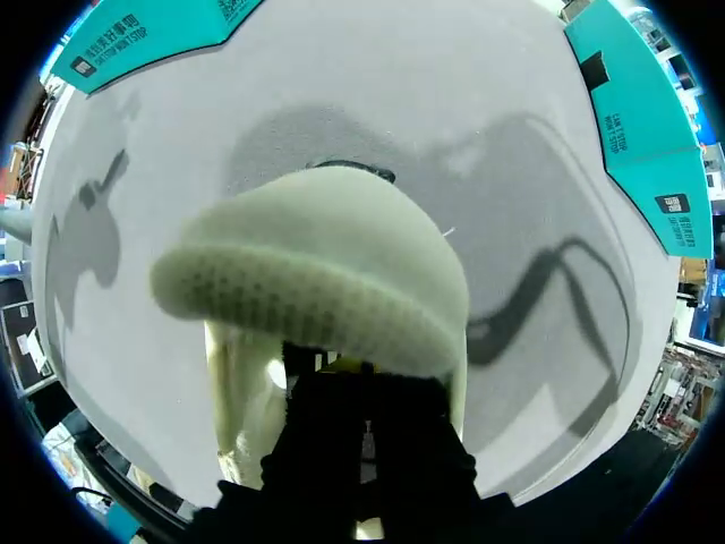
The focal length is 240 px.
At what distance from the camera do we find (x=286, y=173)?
0.432 ft

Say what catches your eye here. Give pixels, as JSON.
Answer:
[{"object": "pale green insole", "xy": [318, 266]}]

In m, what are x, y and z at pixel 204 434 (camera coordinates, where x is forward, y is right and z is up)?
(0.136, -0.148, -0.158)

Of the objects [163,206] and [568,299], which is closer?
[163,206]

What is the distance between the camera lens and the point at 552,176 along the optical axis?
0.467ft

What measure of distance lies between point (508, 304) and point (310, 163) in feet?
0.52

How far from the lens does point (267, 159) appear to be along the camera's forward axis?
5.13 inches

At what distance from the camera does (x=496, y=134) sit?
13.8cm

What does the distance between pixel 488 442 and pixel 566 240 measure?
0.19 metres

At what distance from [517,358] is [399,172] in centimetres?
16.1

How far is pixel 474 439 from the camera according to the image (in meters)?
0.15

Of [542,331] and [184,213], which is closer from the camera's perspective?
[184,213]

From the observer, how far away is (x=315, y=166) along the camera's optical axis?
13.2 centimetres

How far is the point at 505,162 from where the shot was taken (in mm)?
139

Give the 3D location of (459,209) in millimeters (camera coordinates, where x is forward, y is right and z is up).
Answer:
(139, 57, 32)

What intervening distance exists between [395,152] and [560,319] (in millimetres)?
185

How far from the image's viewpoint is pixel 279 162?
5.16 inches
